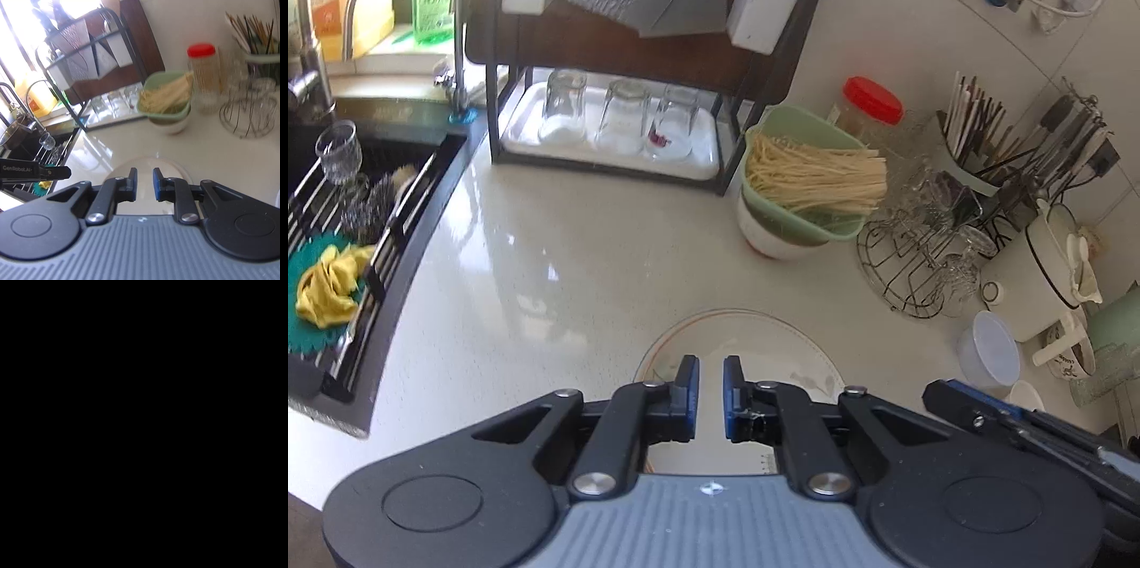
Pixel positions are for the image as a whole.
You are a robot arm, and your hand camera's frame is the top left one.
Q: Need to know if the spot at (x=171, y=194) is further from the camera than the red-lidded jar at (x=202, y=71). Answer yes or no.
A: no
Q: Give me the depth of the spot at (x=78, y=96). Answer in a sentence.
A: From the lens, the spot at (x=78, y=96) is about 58.2 cm away.
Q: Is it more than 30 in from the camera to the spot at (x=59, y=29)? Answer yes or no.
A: no
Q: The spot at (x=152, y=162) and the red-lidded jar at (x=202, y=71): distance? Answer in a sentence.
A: As the crow flies, the spot at (x=152, y=162) to the red-lidded jar at (x=202, y=71) is 29.3 cm.
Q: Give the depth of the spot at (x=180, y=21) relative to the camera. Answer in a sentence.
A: From where the picture was taken, the spot at (x=180, y=21) is about 39.8 cm away.
